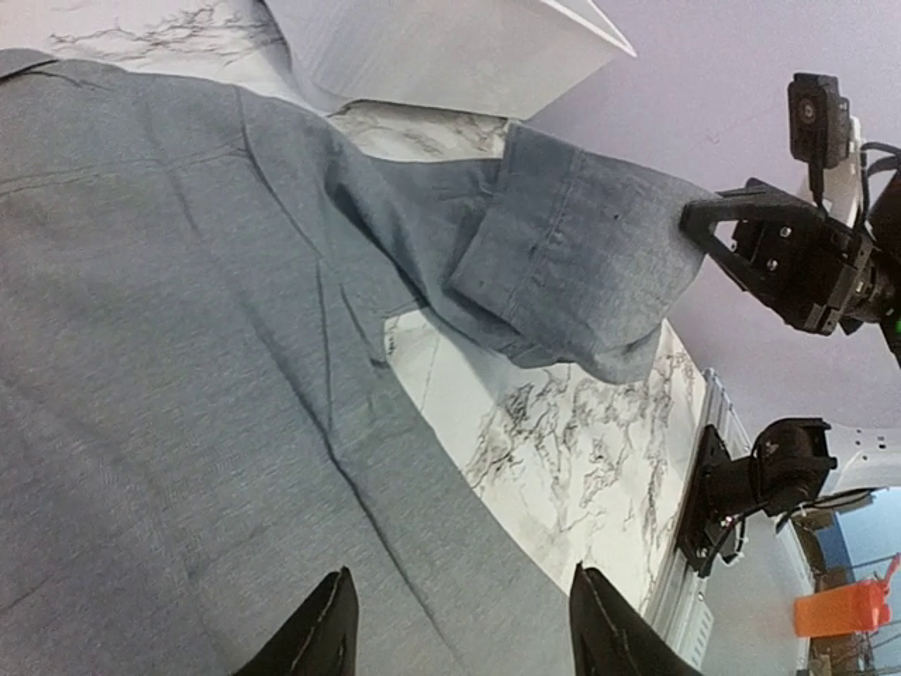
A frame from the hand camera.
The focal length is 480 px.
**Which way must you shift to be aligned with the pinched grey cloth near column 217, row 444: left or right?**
Left, I think.

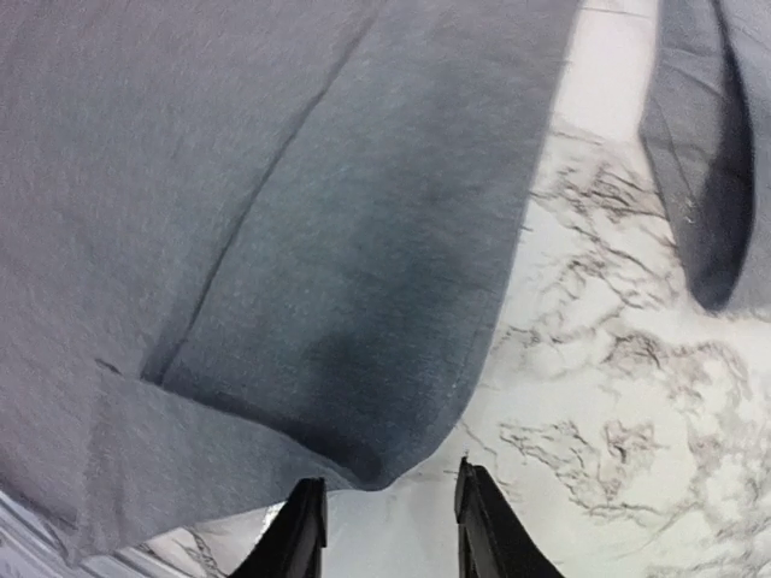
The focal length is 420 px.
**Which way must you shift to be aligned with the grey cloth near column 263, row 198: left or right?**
Left, I think.

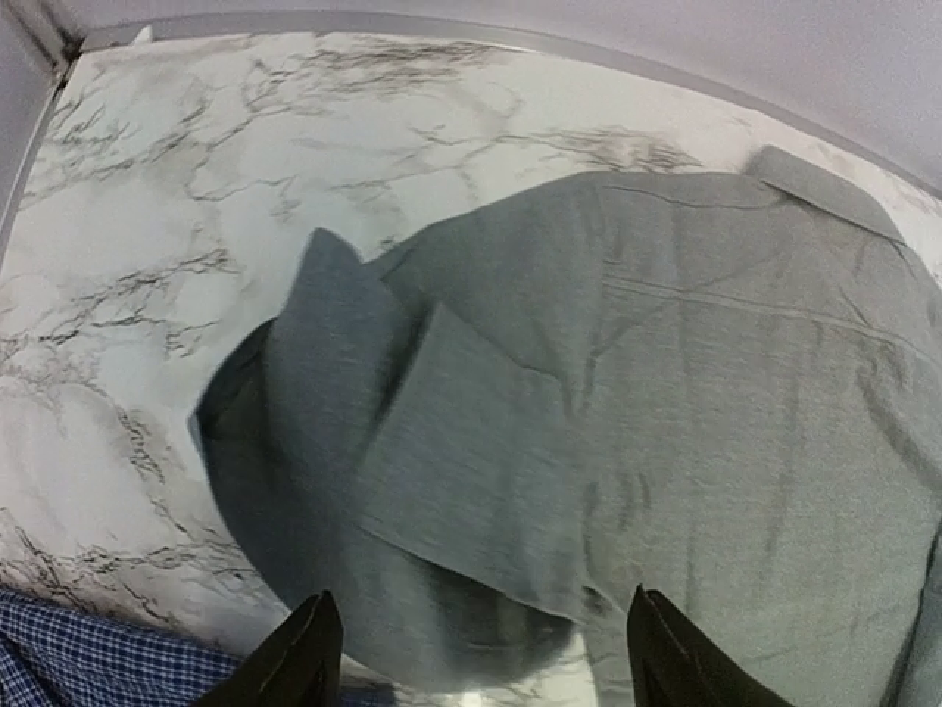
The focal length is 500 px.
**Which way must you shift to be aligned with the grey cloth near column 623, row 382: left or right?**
Right, I think.

